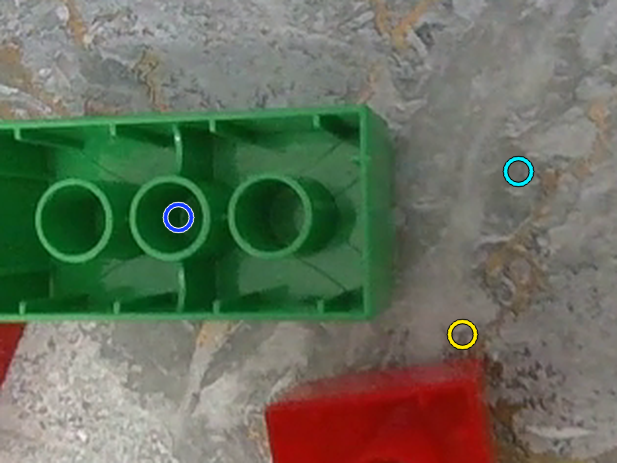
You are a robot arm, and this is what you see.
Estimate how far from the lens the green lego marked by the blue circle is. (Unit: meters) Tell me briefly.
0.131 meters from the camera.
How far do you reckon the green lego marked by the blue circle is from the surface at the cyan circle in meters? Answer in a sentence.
The distance is about 0.058 meters.
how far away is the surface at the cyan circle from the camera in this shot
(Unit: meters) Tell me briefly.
Depth: 0.128 meters.
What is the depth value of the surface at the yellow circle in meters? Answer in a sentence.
The surface at the yellow circle sits about 0.131 meters away.
